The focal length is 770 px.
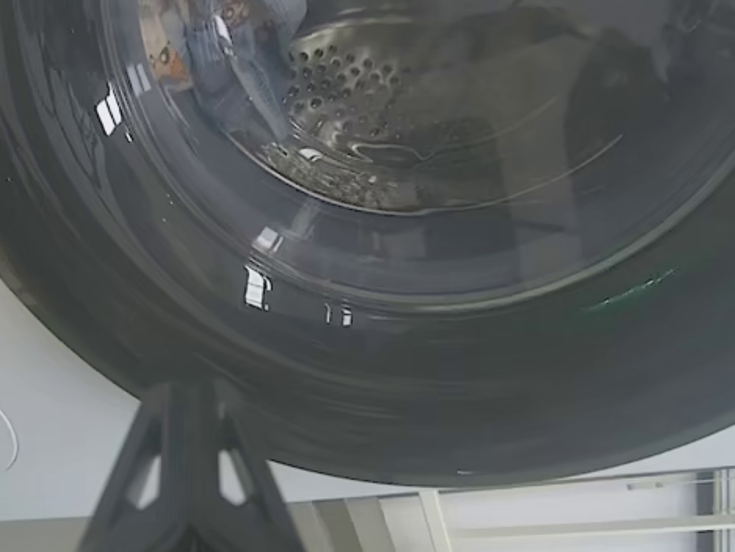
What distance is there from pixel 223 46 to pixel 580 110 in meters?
0.169

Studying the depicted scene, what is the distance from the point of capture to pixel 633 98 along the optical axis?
35.7cm

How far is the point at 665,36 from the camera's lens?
0.342m

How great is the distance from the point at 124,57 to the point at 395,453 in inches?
9.28

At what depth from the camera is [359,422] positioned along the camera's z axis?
39.5 centimetres

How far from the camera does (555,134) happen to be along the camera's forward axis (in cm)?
37.7

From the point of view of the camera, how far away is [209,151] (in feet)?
1.244

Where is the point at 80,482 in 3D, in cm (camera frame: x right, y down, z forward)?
(-18.8, 13.8, 48.4)

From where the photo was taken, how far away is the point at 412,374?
39.0 centimetres

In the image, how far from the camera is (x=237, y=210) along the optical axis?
0.389 m

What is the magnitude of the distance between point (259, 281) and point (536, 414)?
14.7 centimetres

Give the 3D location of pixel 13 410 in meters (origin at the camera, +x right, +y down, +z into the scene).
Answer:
(-0.220, 0.086, 0.451)

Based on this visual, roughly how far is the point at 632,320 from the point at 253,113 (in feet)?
0.666

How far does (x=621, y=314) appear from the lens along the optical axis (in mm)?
372

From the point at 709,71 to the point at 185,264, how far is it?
241 mm

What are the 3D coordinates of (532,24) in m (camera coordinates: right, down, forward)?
(0.072, -0.112, 0.357)

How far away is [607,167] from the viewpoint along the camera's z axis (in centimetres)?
37.3

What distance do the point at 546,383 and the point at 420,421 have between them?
61 millimetres
